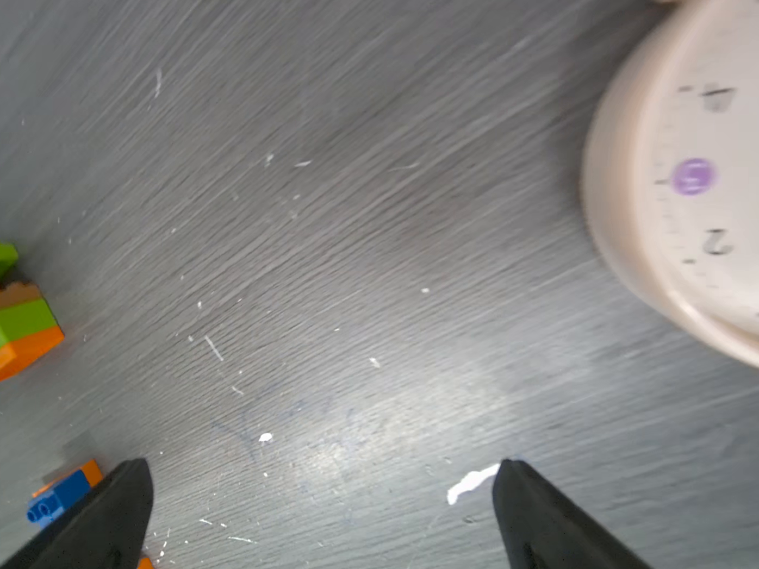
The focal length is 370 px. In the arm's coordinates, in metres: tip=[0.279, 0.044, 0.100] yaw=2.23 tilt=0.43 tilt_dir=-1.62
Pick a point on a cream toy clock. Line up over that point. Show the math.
Cream toy clock: pixel (741, 167)
Where the gripper would land: (396, 345)
Offset right in the picture: about 0.100 m
Offset up in the picture: about 0.075 m
Picture right, in the arm's axes = (cos(yaw), sin(yaw)) = (cos(2.23), sin(2.23)) = (-0.612, 0.790)
Picture up, in the arm's axes = (-sin(yaw), cos(yaw)) = (-0.790, -0.612)
Move = offset right * picture right + offset up * picture up = 0.100 * (-0.612, 0.790) + 0.075 * (-0.790, -0.612) = (-0.120, 0.033) m
Goal = tip + move = (0.279, 0.044) + (-0.120, 0.033) = (0.159, 0.077) m
Length of the move = sqrt((-0.120)^2 + 0.033^2) = 0.124 m
Lined up already (within 0.02 m)? 0.124 >= 0.02, so no
